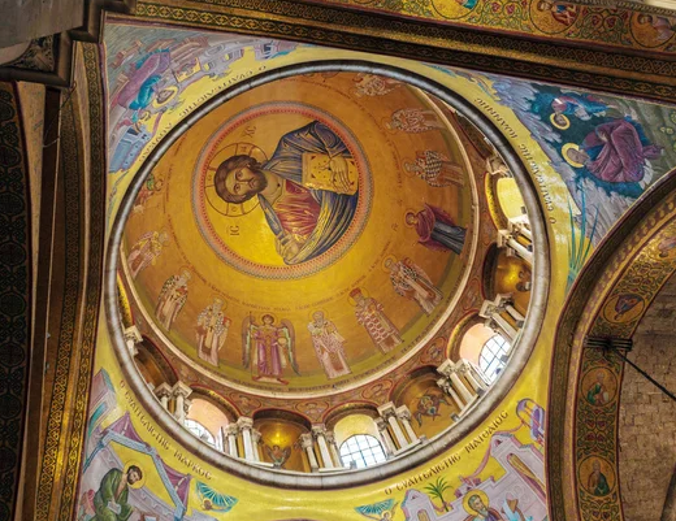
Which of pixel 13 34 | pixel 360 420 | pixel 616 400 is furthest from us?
pixel 360 420

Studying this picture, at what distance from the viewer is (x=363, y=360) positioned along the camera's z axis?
17.0m

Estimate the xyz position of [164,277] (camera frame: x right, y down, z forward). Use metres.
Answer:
(-3.88, 0.38, 16.58)

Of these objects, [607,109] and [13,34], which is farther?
[607,109]

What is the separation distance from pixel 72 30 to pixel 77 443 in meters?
7.25

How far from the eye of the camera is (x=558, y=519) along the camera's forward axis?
1225cm

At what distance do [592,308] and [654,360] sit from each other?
5.39ft

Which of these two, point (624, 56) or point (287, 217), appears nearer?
point (624, 56)

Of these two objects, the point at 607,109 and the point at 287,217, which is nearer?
the point at 607,109

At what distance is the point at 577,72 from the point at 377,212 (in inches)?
379

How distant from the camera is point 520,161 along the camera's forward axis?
11.4 m

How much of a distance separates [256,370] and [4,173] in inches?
412

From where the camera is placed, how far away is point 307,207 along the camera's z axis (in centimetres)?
1821

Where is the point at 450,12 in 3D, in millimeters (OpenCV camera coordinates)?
(1272, -2805, 8390)

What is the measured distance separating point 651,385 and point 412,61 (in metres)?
6.82

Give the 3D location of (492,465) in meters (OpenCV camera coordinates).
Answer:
(2.76, 3.68, 13.12)

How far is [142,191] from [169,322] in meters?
2.87

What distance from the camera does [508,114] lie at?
10.6 meters

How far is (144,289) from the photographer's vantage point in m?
15.7

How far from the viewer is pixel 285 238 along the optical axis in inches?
724

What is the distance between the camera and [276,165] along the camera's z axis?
17.9m

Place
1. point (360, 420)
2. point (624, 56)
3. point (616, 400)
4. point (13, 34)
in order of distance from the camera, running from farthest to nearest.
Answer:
1. point (360, 420)
2. point (616, 400)
3. point (624, 56)
4. point (13, 34)

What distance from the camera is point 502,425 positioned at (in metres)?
13.1
